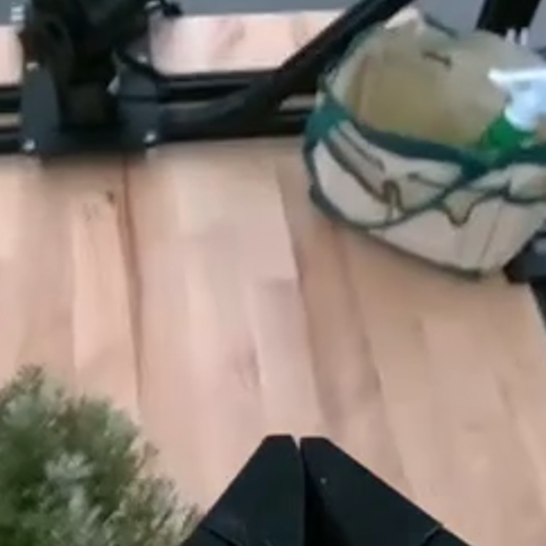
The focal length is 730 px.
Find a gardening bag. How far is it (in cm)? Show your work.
Position in the image: (450, 197)
Endpoints: (400, 246), (490, 35)
Apparent size = √((490 − 400)² + (246 − 35)²) = 229 px
True size ≈ 17.6 cm
Distance from the camera = focal length × true size ÷ apparent size = 730 × 17.6 ÷ 229 = 56.1 cm
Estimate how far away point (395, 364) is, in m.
0.576
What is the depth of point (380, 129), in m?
0.521
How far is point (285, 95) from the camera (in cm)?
66.2
